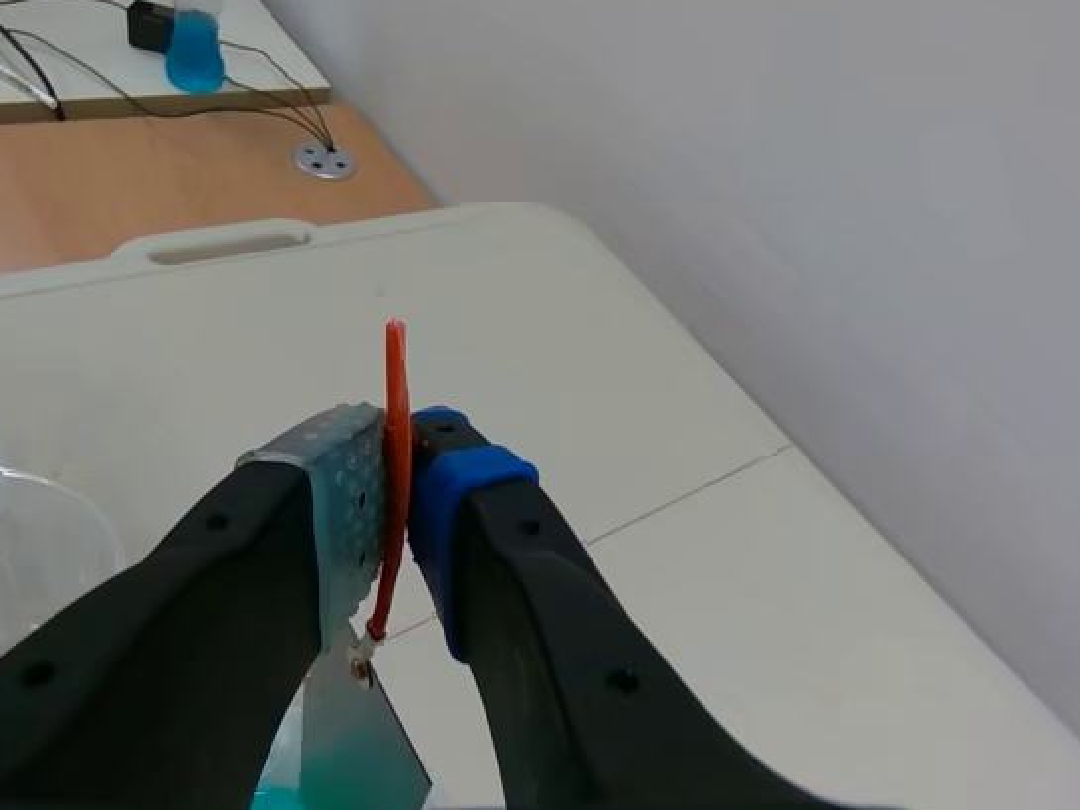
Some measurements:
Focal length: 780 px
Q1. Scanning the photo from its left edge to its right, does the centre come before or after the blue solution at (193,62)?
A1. After.

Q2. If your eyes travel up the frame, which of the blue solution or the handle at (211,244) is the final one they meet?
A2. The blue solution.

